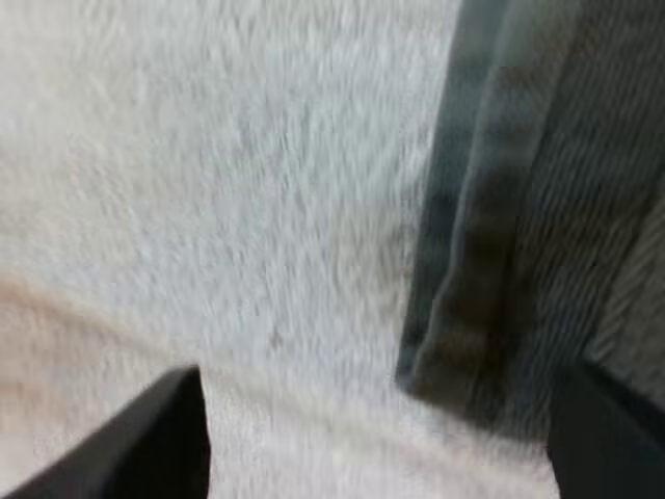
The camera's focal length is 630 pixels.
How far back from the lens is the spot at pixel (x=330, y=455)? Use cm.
19.8 centimeters.

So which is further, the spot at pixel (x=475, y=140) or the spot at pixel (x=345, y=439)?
The spot at pixel (x=345, y=439).

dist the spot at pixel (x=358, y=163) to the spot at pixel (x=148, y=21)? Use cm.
8.6 centimeters.

